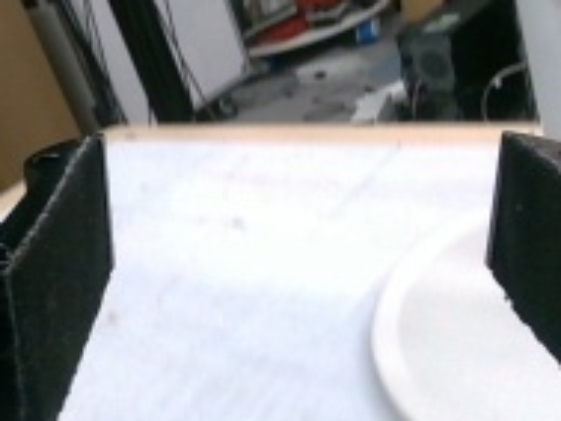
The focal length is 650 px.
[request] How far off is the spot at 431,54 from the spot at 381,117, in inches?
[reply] Approx. 9.6 in.
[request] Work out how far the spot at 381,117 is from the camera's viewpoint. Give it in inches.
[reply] Approx. 74.0 in.
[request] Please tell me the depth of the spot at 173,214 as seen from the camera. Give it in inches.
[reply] Approx. 21.5 in.
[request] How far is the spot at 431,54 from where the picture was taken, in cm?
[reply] Approx. 171.6 cm.
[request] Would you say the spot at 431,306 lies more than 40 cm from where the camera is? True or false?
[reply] False.
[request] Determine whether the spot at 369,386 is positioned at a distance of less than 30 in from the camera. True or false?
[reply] True.
